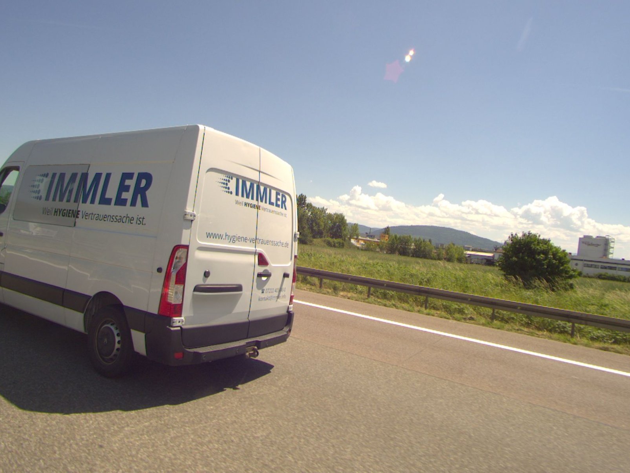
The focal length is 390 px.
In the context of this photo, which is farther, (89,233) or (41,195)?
(41,195)

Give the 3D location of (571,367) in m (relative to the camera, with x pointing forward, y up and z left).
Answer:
(7.29, -2.33, -4.73)

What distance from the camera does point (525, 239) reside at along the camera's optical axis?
1633cm

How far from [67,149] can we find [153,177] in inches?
68.1

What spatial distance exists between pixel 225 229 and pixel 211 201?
287 millimetres

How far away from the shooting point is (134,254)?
355cm

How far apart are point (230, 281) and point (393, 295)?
41.8ft

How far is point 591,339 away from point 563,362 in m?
5.33

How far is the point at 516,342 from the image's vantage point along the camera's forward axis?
364 inches

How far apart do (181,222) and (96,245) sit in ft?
3.85

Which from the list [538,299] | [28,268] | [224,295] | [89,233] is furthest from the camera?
[538,299]

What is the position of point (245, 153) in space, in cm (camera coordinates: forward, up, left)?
(315, 64, 57)

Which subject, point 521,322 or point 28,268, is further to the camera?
point 521,322

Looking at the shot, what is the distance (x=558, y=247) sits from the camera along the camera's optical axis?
1684cm

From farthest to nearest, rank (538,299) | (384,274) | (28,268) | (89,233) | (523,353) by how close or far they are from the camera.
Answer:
1. (384,274)
2. (538,299)
3. (523,353)
4. (28,268)
5. (89,233)

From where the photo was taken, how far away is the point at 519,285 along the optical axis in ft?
53.6

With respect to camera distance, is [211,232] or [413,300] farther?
[413,300]

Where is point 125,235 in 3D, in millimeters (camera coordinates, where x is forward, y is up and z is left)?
(3637, 9, 1807)

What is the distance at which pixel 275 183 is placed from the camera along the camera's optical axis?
119 inches

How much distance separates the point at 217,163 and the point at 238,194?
382 millimetres

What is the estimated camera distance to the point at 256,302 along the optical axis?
2960mm

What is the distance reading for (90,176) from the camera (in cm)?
414

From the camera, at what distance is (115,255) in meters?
3.68
